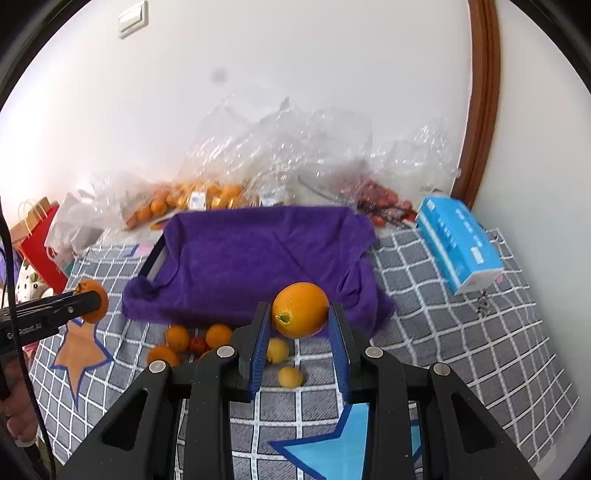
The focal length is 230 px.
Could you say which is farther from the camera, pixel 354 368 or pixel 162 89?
pixel 162 89

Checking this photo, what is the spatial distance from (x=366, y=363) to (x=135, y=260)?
0.435 meters

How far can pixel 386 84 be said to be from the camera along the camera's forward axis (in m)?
0.355

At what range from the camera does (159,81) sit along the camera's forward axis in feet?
1.052

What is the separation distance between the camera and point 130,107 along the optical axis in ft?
1.136

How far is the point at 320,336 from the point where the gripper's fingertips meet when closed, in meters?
0.128

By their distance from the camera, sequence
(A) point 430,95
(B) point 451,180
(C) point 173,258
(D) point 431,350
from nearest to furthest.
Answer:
(D) point 431,350 < (C) point 173,258 < (A) point 430,95 < (B) point 451,180

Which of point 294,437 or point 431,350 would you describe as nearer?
point 294,437

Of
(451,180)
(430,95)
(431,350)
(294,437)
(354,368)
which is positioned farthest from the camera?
(451,180)

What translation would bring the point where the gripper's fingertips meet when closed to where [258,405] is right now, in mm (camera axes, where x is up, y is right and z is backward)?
(-120, -44, -61)

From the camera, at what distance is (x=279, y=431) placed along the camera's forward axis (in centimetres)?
16.8

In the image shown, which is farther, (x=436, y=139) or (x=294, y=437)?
(x=436, y=139)

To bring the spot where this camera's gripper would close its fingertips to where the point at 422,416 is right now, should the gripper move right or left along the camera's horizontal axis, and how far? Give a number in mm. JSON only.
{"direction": "right", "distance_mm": 39}

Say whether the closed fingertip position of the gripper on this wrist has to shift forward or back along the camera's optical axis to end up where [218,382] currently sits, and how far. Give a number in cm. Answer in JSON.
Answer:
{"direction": "back", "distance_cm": 7.1}

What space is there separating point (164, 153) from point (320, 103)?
380 mm

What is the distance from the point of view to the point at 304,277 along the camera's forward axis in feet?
0.974

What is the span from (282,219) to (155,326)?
25.8 cm

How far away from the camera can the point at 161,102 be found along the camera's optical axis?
1.174 feet

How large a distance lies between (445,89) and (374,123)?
0.683 ft

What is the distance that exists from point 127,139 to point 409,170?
672 millimetres

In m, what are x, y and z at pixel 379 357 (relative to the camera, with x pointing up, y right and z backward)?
(-0.038, 0.028, -0.071)

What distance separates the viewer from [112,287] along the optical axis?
0.984 ft

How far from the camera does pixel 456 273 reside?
0.254 metres

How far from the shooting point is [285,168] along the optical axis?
14.35 inches

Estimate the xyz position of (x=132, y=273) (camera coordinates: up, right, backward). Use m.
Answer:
(-0.040, -0.297, -0.322)

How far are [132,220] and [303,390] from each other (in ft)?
1.601

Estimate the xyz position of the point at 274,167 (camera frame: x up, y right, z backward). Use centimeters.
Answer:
(14.6, -4.5, -37.8)
